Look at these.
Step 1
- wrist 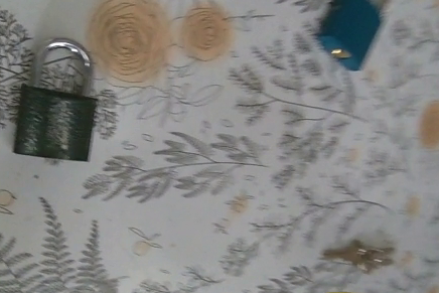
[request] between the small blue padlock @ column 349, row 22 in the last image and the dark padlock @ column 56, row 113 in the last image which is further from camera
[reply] The small blue padlock.
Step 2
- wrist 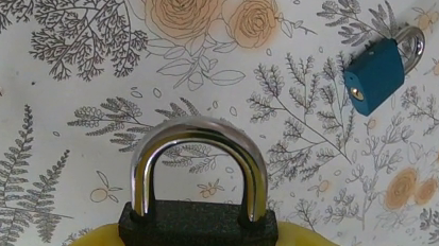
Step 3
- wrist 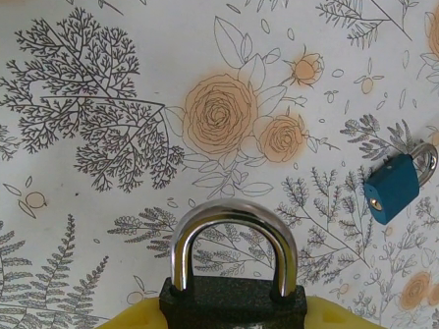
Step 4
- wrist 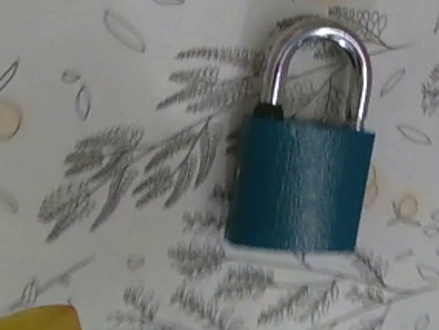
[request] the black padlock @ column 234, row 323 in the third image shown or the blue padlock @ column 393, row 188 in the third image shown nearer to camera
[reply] The black padlock.
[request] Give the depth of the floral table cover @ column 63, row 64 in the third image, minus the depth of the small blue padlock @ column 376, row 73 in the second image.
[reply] -10.3 centimeters.
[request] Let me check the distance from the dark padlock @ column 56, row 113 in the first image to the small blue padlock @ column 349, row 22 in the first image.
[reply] Approximately 17.7 centimeters.
